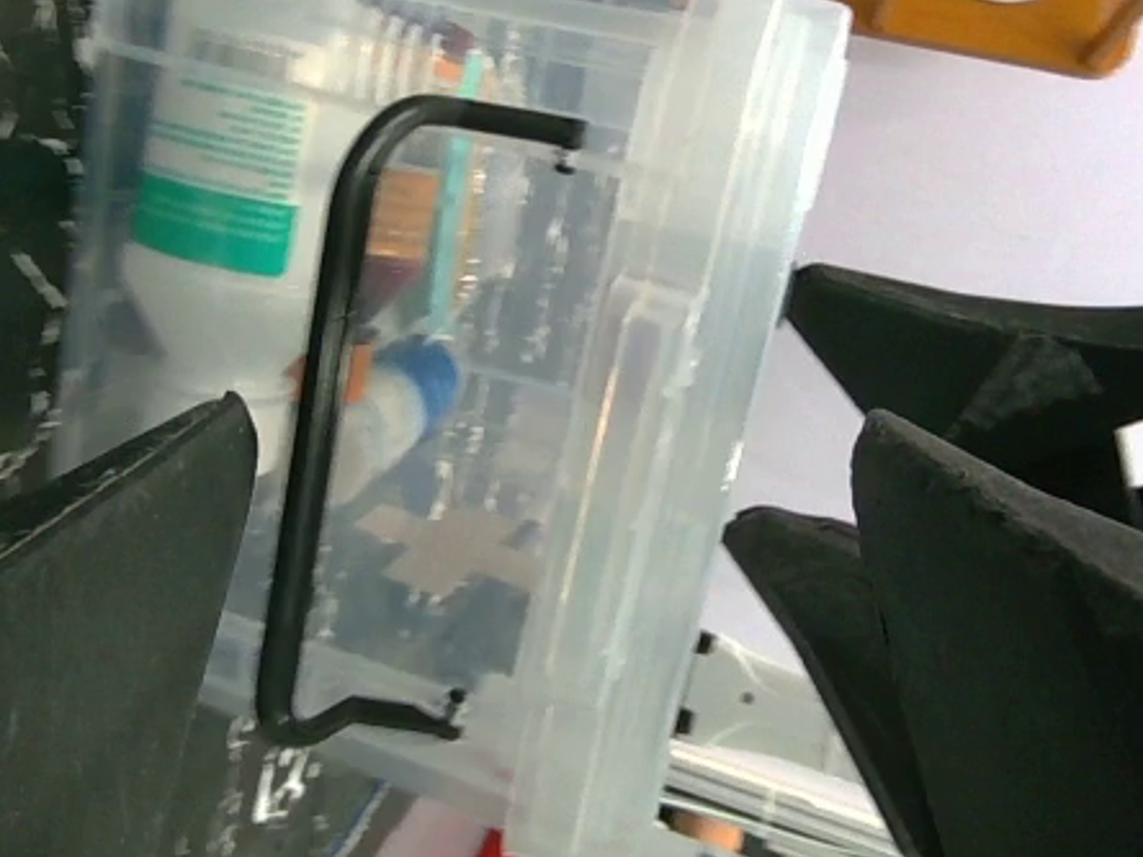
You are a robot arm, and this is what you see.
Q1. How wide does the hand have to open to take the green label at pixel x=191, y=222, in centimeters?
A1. 1.4 cm.

